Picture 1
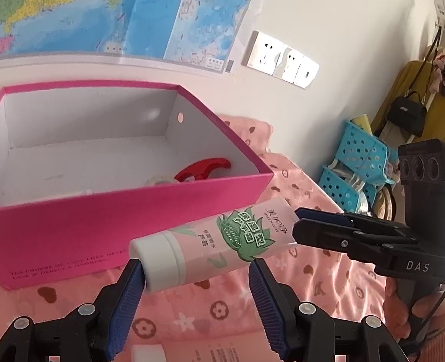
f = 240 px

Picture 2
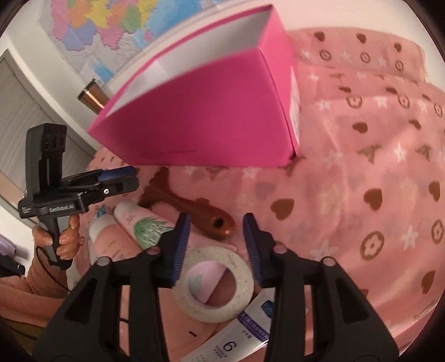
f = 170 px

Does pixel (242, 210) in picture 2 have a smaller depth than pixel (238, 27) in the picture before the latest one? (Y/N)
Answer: Y
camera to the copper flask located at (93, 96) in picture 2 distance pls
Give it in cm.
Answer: 39.6
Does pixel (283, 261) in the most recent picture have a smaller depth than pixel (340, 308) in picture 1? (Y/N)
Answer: Y
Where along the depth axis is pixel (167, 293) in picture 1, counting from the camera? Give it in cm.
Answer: 20.6
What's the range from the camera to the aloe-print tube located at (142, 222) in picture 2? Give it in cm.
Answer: 15.2
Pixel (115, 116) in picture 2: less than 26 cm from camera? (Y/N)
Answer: Y
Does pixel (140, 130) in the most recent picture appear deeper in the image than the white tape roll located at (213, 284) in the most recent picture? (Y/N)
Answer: Y
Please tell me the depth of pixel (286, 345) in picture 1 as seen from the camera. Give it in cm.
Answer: 6.1
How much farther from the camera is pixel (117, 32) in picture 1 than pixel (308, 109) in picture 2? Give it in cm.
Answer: 12.8
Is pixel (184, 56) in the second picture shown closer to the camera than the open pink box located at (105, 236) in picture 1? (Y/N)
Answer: N
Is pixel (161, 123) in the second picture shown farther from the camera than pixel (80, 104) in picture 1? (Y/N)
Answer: N
